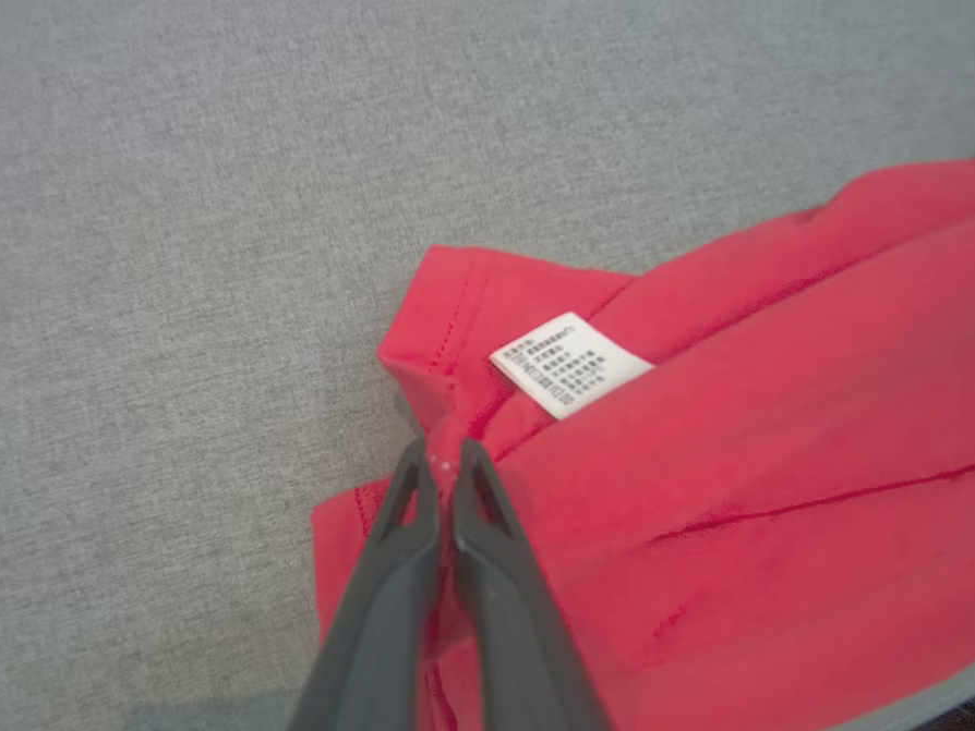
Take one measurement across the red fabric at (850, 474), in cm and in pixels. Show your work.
Real size ≈ 14.6 cm
Edge pixels: (775, 220), (914, 691)
Apparent size = √((914 - 775)² + (691 - 220)²) = 491 px
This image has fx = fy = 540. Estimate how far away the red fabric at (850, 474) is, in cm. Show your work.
Distance from the camera = focal length · real size / apparent size = 540 · 14.6 / 491 = 16.1 cm
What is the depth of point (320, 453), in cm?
15.1
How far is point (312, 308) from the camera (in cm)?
15.9
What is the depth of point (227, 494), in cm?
14.7
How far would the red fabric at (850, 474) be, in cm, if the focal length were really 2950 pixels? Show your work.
Distance from the camera = focal length · real size / apparent size = 2950 · 14.6 / 491 = 87.7 cm
